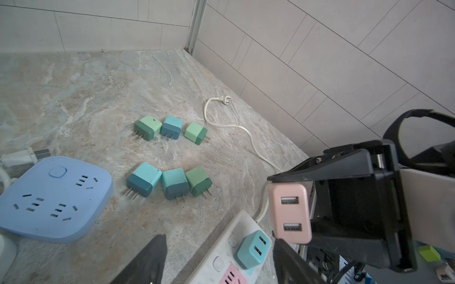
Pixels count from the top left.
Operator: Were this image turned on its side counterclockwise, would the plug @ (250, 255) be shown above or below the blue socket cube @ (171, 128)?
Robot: Above
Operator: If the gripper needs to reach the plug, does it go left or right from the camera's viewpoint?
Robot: Right
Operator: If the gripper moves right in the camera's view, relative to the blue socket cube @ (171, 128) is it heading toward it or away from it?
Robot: Away from it
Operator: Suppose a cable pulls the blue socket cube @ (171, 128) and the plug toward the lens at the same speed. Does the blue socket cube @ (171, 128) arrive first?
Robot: No
